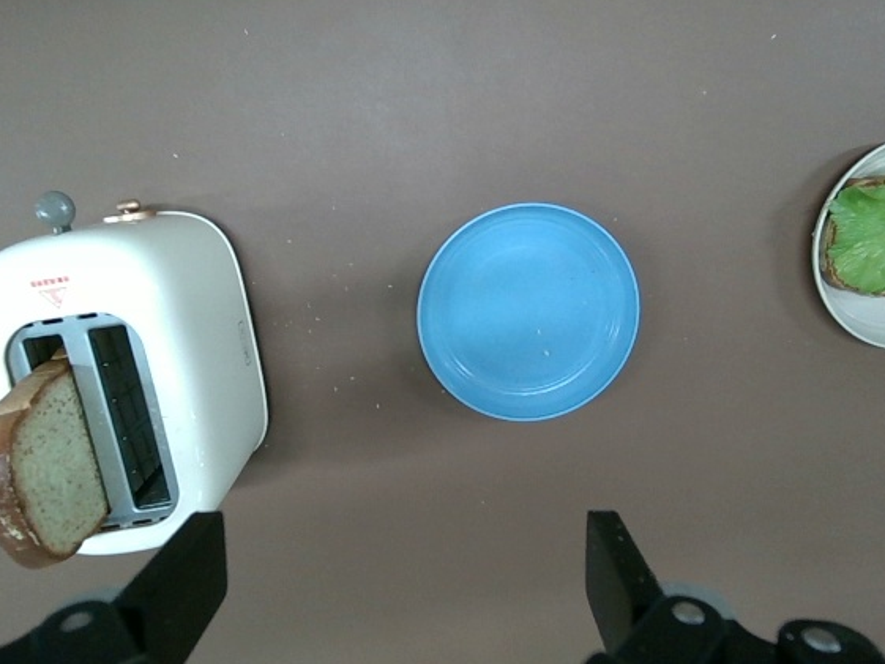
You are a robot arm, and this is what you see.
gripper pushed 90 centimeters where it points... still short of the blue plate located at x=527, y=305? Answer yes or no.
no
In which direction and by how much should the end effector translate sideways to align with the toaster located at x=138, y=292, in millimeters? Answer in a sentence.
The side-to-side move that centers the gripper on the toaster located at x=138, y=292 is 185 millimeters to the left.
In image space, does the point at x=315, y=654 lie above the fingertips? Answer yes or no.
No.
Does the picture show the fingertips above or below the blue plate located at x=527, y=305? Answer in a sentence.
In the picture, the fingertips are below the blue plate located at x=527, y=305.
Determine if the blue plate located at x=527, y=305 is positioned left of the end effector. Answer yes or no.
no
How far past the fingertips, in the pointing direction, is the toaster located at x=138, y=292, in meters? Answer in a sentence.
Along the tool axis, the toaster located at x=138, y=292 sits beyond the tool tip by 0.224 meters.
